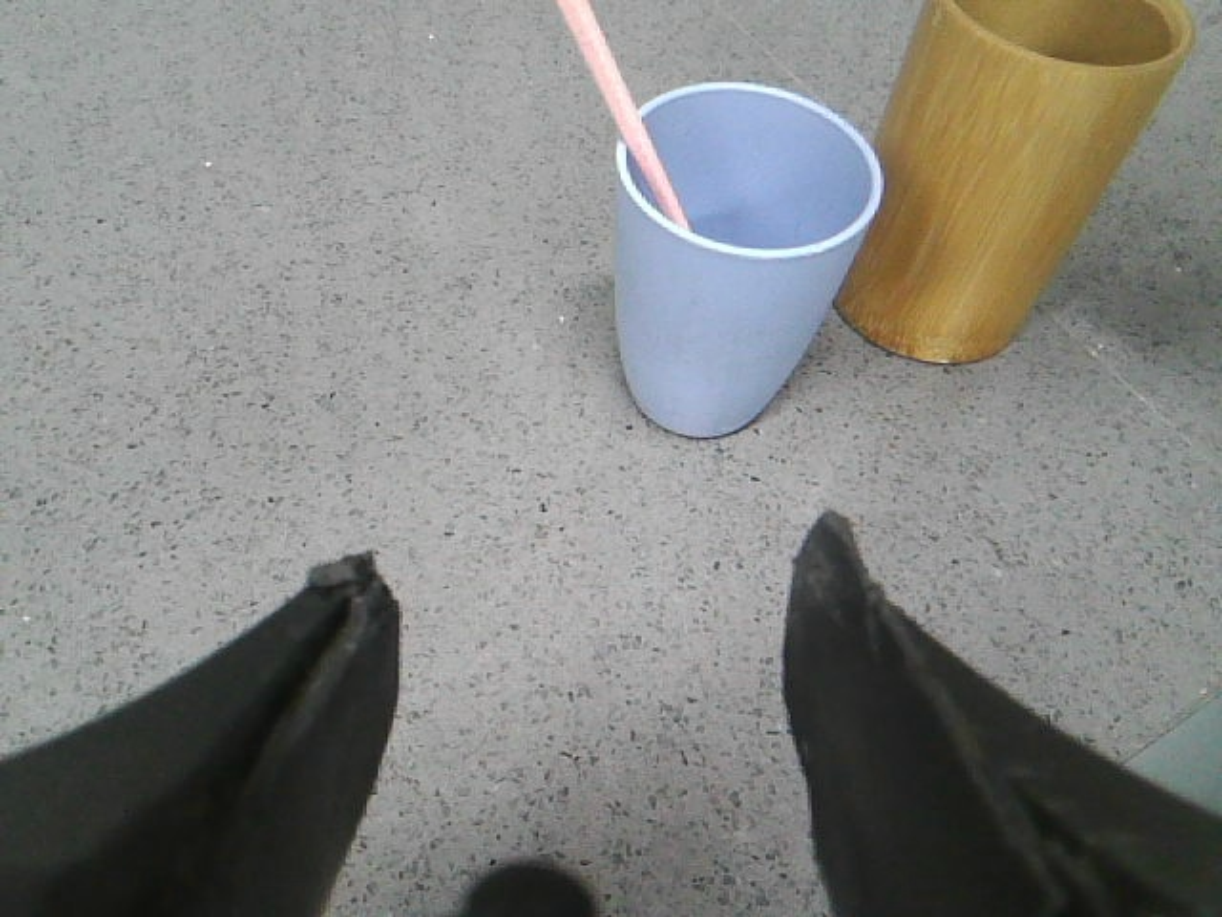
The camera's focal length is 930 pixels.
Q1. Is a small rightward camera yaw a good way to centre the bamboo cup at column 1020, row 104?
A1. yes

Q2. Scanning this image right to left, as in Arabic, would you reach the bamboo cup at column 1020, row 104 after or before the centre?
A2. before

